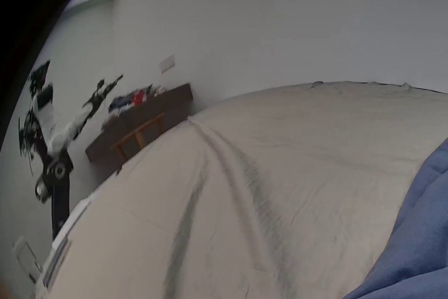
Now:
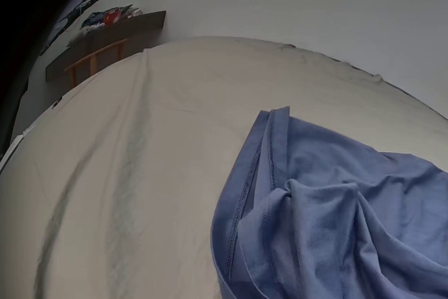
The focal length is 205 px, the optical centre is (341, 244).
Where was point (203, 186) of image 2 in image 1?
[329, 188]
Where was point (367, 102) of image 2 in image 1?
[411, 109]
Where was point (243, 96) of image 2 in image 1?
[316, 128]
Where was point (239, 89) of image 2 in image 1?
[308, 124]
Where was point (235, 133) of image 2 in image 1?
[331, 152]
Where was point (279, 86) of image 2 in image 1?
[338, 115]
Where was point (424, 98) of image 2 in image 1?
out of view
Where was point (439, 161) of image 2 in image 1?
out of view
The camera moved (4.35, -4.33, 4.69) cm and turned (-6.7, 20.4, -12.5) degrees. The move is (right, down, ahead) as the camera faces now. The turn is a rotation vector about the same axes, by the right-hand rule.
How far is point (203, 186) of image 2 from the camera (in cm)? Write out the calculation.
In image 1: (329, 188)
Lens distortion: too large to triangulate
Depth by eye ≈ 13.4 cm
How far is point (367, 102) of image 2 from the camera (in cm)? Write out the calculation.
In image 1: (411, 109)
Lens distortion: too large to triangulate
Depth by eye ≈ 42.9 cm
